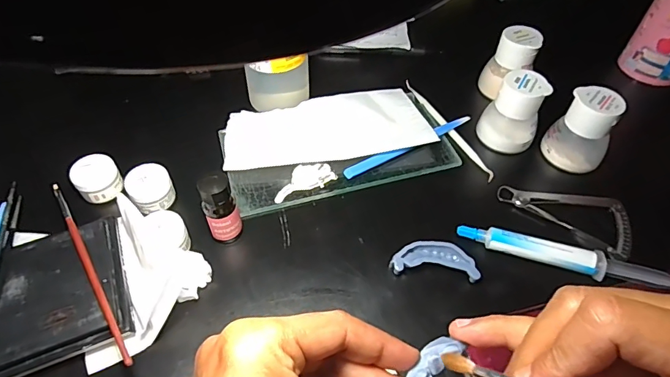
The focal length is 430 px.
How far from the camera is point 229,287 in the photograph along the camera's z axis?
0.311m

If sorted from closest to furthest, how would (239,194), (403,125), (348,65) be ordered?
(239,194) < (403,125) < (348,65)

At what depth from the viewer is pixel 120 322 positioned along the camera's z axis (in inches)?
10.85

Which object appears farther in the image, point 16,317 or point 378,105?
point 378,105

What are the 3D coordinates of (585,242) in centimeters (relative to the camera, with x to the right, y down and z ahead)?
(19.3, 4.1, 33.9)

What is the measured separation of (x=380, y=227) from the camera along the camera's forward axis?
1.136ft

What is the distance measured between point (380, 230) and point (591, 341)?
0.639ft

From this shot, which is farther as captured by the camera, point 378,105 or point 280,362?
point 378,105

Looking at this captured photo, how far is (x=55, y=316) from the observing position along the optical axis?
0.888 ft

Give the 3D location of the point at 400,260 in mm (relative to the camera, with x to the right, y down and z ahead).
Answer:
(48, 52, 316)

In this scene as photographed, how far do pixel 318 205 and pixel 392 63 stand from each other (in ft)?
0.711

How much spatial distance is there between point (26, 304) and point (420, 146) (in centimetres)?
31.7

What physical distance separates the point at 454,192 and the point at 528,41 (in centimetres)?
16.4

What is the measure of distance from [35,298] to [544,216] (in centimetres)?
37.4

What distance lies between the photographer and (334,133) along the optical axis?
0.400 m

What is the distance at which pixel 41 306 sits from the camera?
0.905ft

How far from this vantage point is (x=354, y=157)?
1.252ft

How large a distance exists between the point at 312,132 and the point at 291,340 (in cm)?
24.9

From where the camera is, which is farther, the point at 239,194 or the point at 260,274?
the point at 239,194

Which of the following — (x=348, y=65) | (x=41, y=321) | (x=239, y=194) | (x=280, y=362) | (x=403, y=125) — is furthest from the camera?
(x=348, y=65)

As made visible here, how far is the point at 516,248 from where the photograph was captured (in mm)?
321

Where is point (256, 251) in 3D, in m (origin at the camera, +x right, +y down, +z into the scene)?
(-0.060, 0.047, 0.331)

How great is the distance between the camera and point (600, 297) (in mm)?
163
